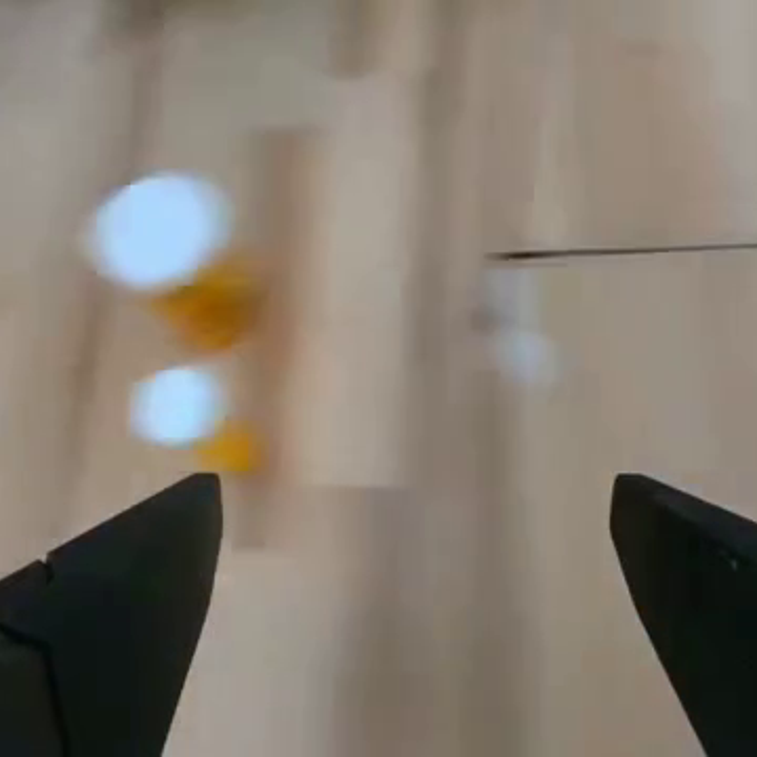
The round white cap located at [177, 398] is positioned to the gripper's left.
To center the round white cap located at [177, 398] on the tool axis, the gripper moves 7.0 cm left and 2.6 cm down.
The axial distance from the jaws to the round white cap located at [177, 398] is 10.7 cm.
